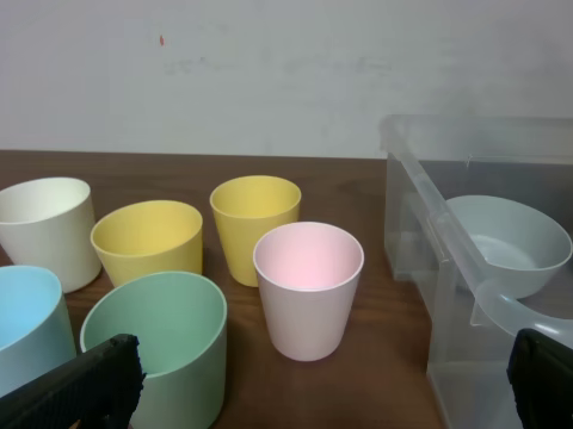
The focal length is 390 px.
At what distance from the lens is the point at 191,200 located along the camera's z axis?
0.49 metres

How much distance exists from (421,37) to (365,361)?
42.1cm

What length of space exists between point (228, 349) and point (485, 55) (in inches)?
19.27

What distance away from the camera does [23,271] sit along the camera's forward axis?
25.5 centimetres

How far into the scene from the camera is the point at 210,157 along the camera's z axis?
23.69 inches

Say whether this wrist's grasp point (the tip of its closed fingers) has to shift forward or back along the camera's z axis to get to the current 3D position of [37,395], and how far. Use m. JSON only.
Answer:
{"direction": "back", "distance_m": 0.027}

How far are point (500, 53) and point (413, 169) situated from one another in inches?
14.19

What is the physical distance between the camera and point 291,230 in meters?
0.29

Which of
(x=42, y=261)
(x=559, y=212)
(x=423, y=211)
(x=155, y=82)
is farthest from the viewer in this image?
(x=155, y=82)

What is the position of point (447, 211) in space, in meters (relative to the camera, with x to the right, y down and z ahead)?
(0.091, -0.002, 0.214)

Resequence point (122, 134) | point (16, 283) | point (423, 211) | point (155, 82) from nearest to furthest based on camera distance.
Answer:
point (423, 211)
point (16, 283)
point (155, 82)
point (122, 134)

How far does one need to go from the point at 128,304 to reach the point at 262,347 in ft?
0.35

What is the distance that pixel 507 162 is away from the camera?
0.37 metres

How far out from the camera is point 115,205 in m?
0.48

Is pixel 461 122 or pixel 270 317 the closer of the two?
pixel 270 317

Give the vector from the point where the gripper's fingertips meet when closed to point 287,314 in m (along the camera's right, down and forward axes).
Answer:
(-0.006, 0.031, 0.157)

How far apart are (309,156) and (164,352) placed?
394 mm

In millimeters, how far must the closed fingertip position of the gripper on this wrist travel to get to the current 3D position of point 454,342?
155

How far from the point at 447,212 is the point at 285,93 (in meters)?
0.39

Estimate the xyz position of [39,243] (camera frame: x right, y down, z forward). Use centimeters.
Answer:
(-19.3, 2.3, 31.8)

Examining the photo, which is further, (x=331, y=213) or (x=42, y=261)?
(x=331, y=213)

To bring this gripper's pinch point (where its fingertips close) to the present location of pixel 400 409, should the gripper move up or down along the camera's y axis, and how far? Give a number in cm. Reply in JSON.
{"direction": "down", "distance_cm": 9.6}

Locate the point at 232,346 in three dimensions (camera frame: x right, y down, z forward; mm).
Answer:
(-41, 101, 302)

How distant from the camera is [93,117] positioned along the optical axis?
0.59 m

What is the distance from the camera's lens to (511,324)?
145 millimetres

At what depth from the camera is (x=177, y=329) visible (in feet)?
0.88

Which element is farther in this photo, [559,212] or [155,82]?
[155,82]
